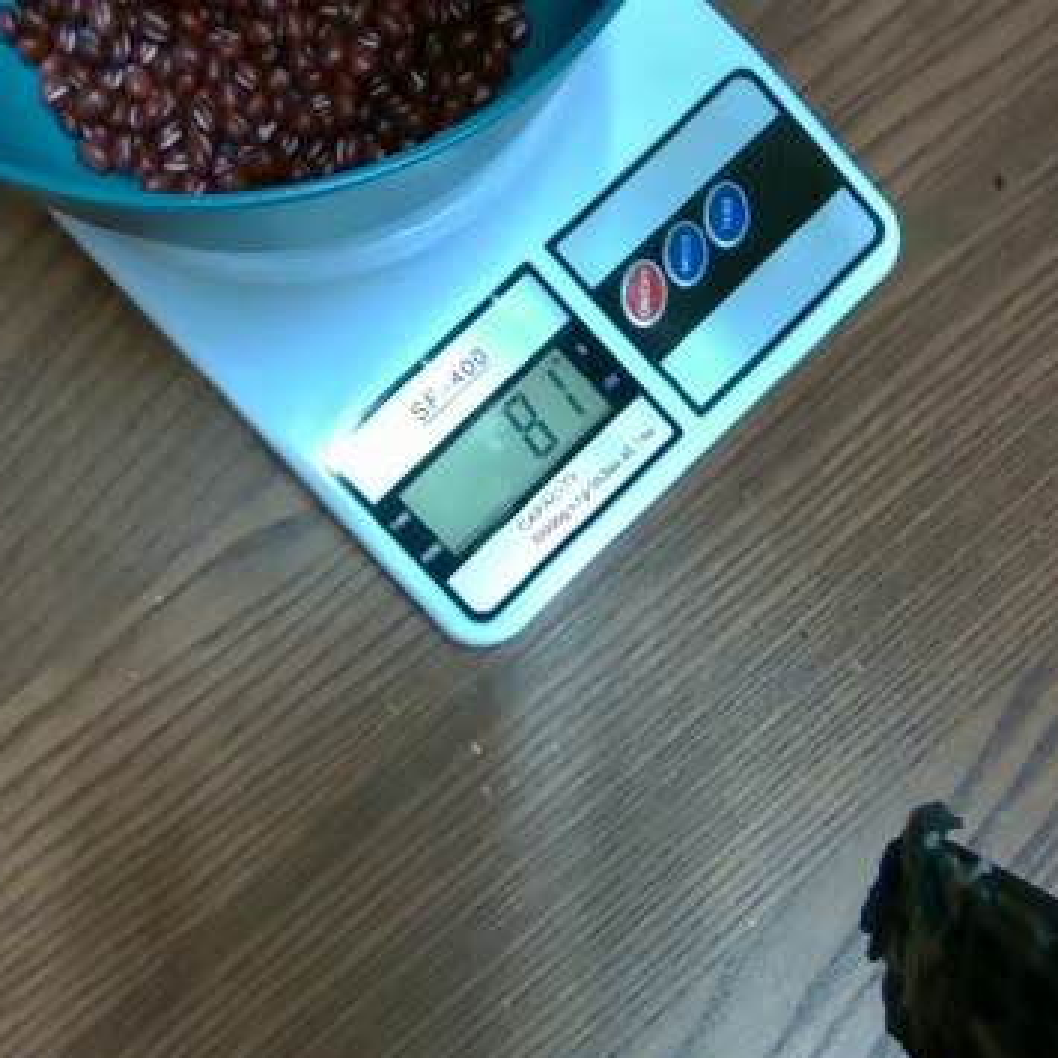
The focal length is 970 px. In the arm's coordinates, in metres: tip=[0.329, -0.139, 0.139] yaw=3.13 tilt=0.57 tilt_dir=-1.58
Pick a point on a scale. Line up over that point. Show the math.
Scale: pixel (493, 362)
Going straight down, the gripper lands at: (432, 743)
Gap right in the image ≈ 0.013 m
Gap up in the image ≈ 0.090 m
Image right, in the arm's axes = (cos(yaw), sin(yaw)) = (cos(3.13), sin(3.13)) = (-1.000, 0.012)
Image up, in the arm's axes = (-sin(yaw), cos(yaw)) = (-0.012, -1.000)
Move = gap right × image right + gap up × image up = 0.013 × (-1.000, 0.012) + 0.090 × (-0.012, -1.000) = (-0.014, -0.090) m
New position = tip + move = (0.329, -0.139) + (-0.014, -0.090) = (0.315, -0.229) m
Distance to move = √((-0.014)² + (-0.090)²) = 0.091 m
Lined up to begin with (within 0.02 m)? 0.091 ≥ 0.02, so no
